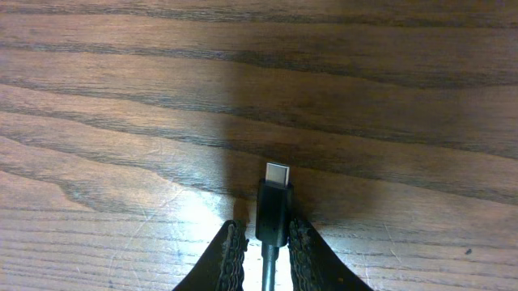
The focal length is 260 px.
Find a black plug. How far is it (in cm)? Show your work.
Location: (276, 188)
Endpoints: (256, 225), (288, 228)
Apparent span = sqrt((288 - 256)^2 + (228 - 225)^2) = 32 px
Physical span: about 1.1 cm
Depth = focal length * physical span / apparent span = 260 * 1.1 / 32 = 8.9 cm
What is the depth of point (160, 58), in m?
0.088
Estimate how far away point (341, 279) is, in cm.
5.8
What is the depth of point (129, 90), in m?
0.092
